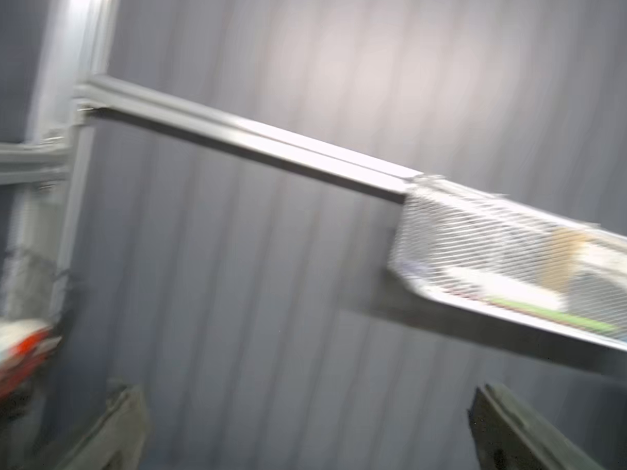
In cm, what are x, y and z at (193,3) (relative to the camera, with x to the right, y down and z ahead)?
(-15.1, -27.2, 41.0)

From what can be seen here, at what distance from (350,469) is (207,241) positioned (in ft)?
1.26

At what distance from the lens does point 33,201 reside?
0.41m

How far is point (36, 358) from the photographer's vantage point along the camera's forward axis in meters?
0.20

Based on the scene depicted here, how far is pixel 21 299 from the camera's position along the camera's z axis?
42.3cm

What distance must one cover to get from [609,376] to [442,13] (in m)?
0.56

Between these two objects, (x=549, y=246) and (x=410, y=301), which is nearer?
(x=549, y=246)

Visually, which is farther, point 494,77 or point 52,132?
point 494,77

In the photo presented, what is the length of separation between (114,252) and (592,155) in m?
0.67

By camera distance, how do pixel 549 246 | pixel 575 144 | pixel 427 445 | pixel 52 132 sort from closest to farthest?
pixel 52 132, pixel 549 246, pixel 575 144, pixel 427 445

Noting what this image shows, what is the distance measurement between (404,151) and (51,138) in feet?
1.45

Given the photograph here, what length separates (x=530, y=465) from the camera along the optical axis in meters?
0.08

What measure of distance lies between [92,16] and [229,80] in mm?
181

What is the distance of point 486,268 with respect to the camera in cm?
42.5

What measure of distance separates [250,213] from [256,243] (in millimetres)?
39

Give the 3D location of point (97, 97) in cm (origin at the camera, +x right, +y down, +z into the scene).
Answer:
(-26.6, -15.9, 40.7)

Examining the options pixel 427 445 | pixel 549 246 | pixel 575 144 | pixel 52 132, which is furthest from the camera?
pixel 427 445

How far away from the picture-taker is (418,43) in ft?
1.44

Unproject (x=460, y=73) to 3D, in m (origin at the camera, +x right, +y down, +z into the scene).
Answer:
(0.194, -0.202, 0.452)

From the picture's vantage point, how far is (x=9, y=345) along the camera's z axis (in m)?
0.18

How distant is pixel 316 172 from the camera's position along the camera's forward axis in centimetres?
46.3

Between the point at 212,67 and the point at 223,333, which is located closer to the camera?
the point at 212,67

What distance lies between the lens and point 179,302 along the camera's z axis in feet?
1.56
